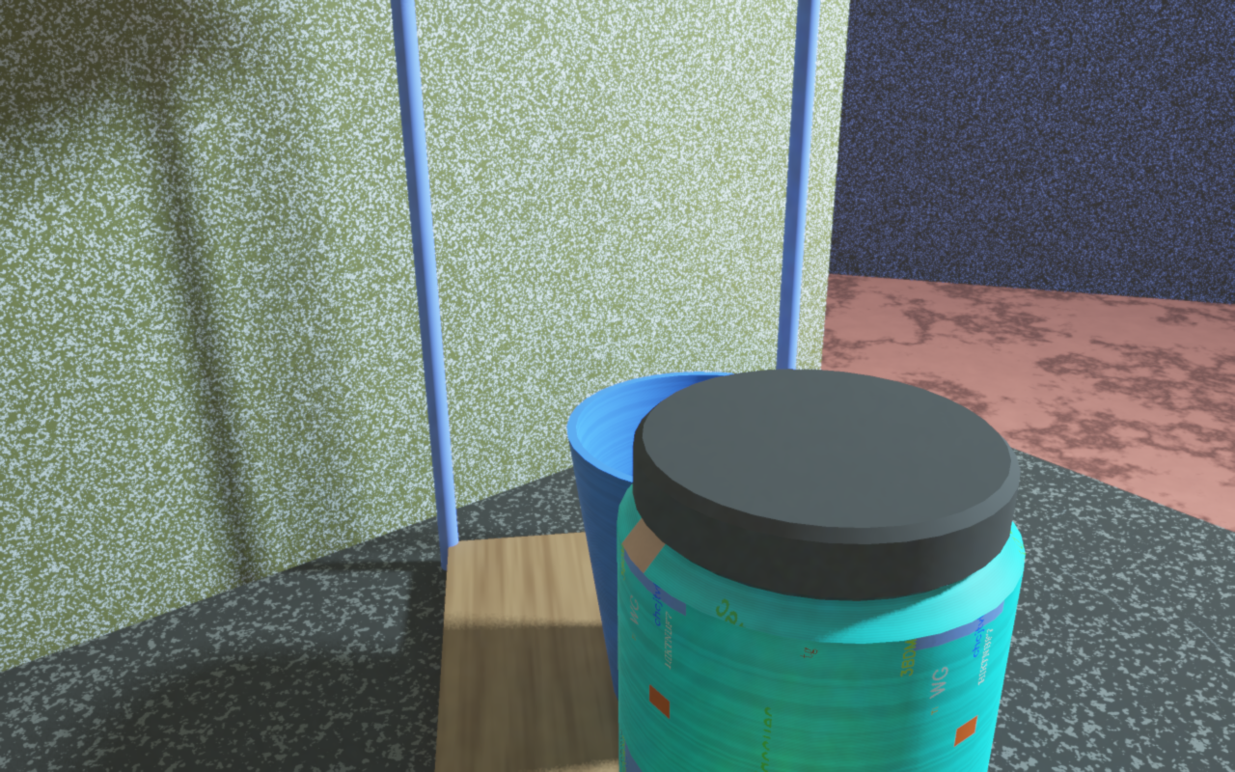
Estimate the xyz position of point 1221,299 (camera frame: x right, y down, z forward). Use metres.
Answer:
(1.719, -0.246, 2.794)

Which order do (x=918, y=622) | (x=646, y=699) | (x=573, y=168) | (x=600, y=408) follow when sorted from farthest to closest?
1. (x=573, y=168)
2. (x=600, y=408)
3. (x=646, y=699)
4. (x=918, y=622)

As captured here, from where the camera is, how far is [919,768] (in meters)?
0.18

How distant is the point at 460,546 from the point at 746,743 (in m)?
0.27

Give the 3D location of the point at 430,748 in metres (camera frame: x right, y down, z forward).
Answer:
(-0.065, 0.126, 0.341)

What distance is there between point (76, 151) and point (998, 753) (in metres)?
0.39

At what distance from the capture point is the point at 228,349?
0.41 m

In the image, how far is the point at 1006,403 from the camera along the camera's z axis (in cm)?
216.1

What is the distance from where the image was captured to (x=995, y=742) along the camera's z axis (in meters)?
0.34

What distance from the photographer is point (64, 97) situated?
0.35m

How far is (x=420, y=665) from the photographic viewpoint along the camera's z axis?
0.38 m

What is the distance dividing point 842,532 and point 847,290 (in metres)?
2.86

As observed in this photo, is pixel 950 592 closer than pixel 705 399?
Yes

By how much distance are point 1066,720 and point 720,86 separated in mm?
355

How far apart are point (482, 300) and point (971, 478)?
0.33 m

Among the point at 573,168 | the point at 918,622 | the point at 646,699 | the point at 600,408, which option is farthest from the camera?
the point at 573,168

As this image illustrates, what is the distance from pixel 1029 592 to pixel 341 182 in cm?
34.5

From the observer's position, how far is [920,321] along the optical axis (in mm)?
2672

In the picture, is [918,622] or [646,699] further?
[646,699]

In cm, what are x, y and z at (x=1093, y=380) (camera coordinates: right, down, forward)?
(110.7, -1.2, 227.9)

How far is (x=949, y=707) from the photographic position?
182 mm

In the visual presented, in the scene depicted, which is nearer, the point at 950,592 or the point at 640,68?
the point at 950,592

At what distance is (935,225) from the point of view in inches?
116.15
